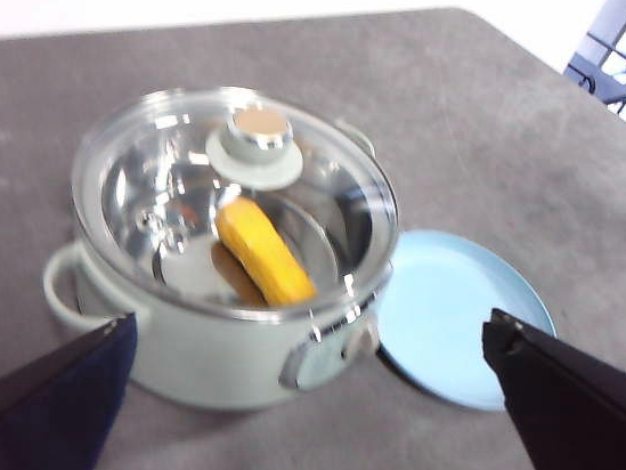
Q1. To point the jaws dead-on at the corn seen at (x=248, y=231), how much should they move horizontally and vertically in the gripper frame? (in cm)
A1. left 5.5, down 8.9

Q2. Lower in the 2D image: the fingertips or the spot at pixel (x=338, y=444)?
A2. the spot at pixel (x=338, y=444)

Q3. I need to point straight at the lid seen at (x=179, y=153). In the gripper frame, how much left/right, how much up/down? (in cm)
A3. left 11.5, down 2.9

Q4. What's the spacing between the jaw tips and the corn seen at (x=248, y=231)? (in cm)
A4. 31.3

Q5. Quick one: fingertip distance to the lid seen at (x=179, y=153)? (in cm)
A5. 34.7

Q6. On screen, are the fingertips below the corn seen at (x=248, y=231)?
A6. yes

